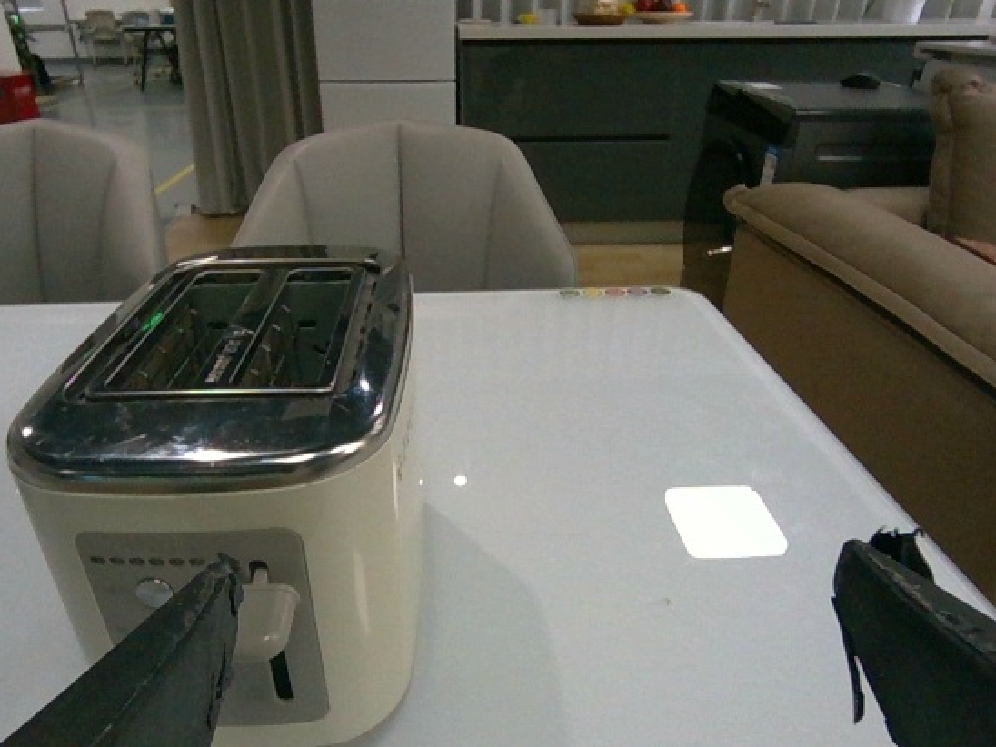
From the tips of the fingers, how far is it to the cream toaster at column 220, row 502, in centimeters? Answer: 17.7
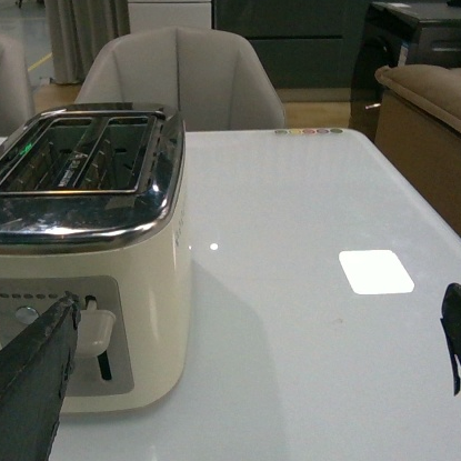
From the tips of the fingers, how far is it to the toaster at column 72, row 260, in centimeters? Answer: 17.5
